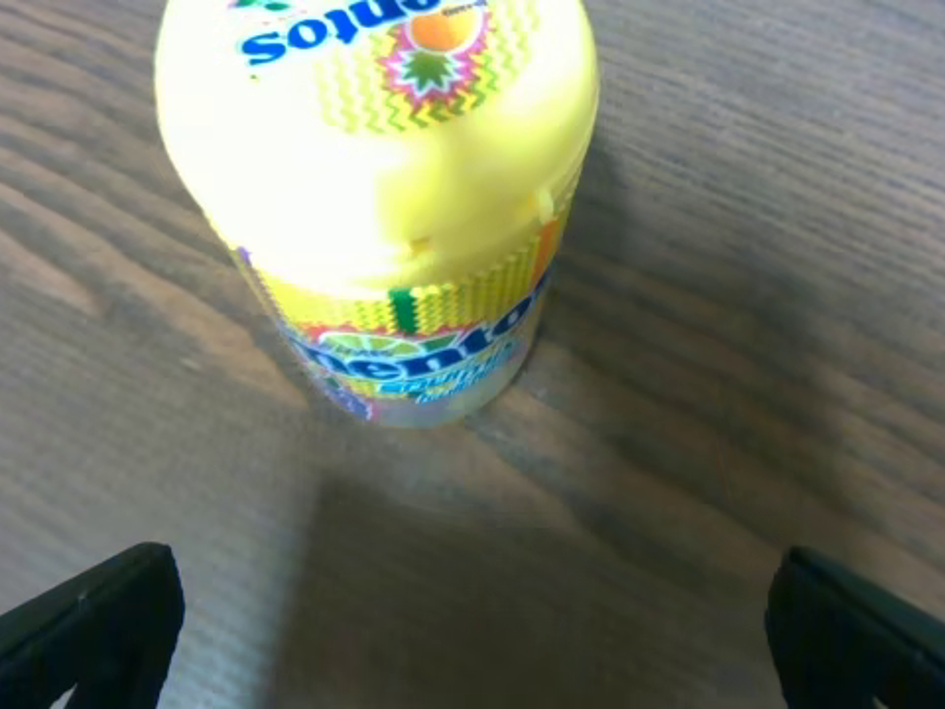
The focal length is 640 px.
(1) How far away is the printed lid from the hand's fingertips? Answer in a sentence.
Solution: That's about 6.5 cm.
